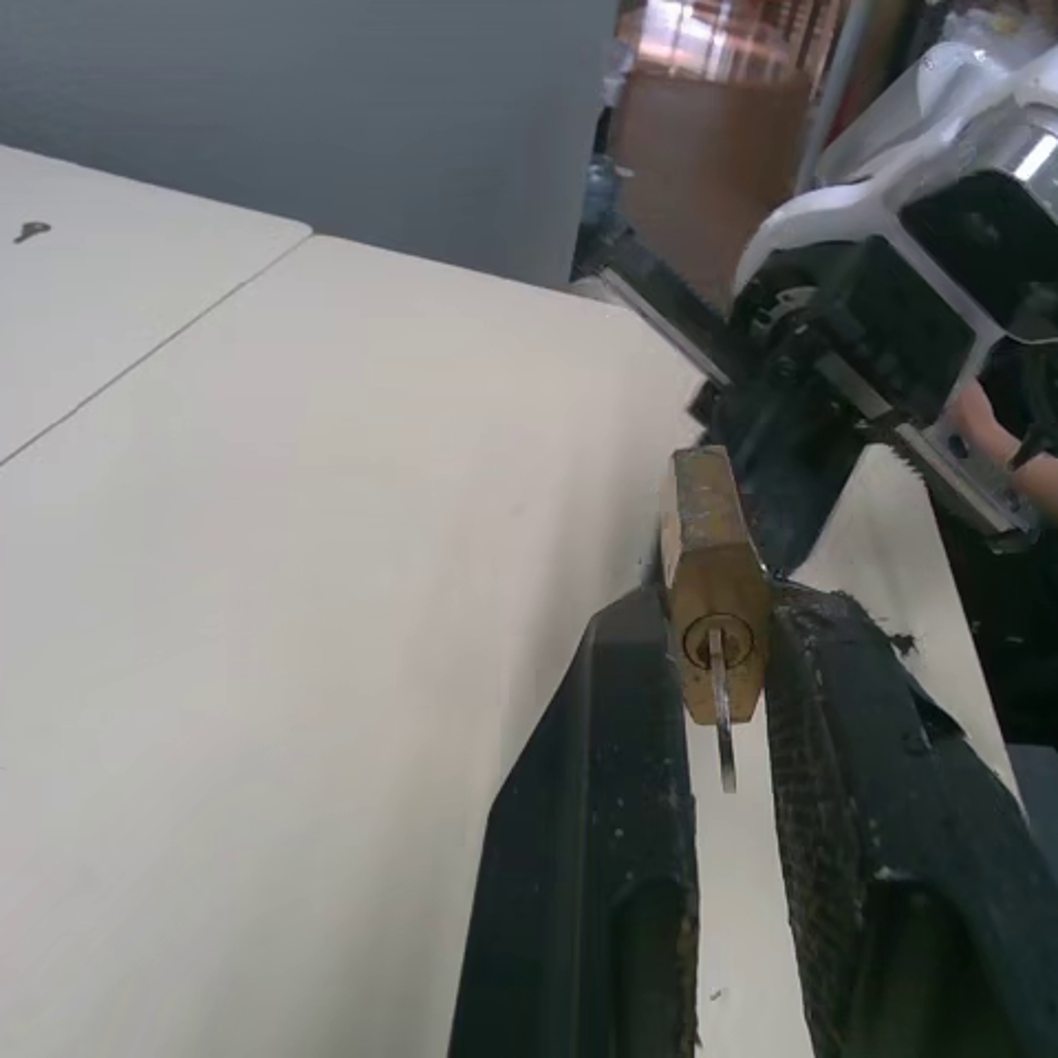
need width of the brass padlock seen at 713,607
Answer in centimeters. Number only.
1.1

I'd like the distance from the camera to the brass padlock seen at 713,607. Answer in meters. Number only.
0.096

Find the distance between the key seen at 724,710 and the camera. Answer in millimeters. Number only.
94

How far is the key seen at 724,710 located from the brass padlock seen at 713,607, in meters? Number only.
0.011

